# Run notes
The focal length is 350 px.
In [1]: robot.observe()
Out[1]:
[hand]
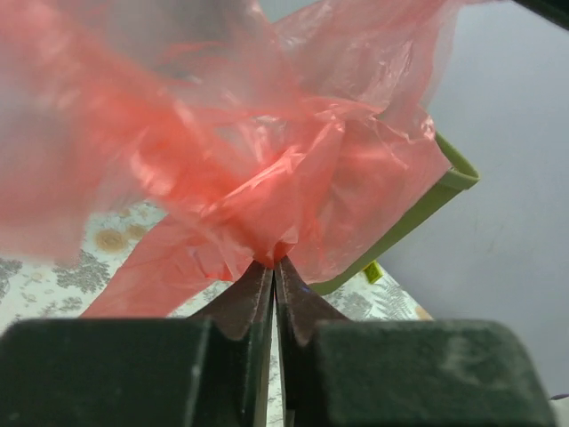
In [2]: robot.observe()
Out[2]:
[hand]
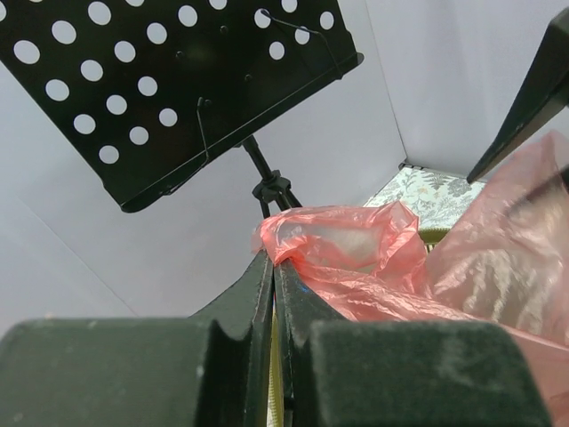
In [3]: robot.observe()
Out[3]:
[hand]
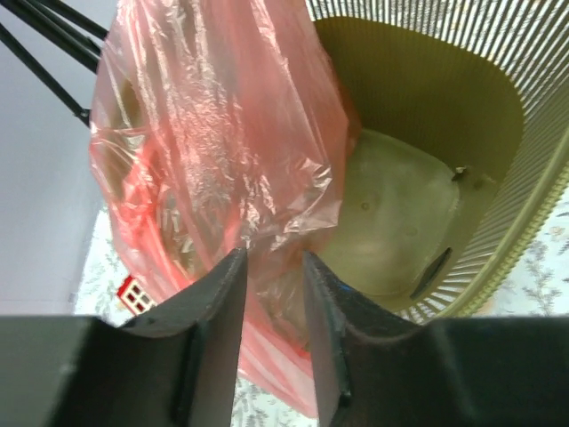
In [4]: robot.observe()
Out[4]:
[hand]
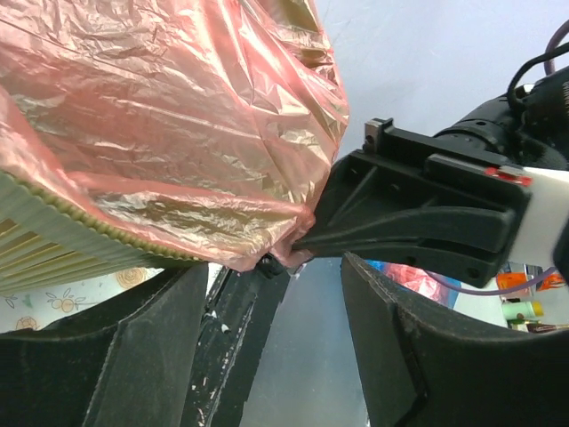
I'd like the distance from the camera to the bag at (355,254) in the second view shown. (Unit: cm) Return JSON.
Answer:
{"answer_cm": 15.6}
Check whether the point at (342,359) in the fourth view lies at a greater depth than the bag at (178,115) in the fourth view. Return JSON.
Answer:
{"answer": true}
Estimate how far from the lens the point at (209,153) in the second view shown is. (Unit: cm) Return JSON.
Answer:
{"answer_cm": 46.1}
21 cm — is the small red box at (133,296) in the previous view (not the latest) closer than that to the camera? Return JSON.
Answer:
{"answer": false}
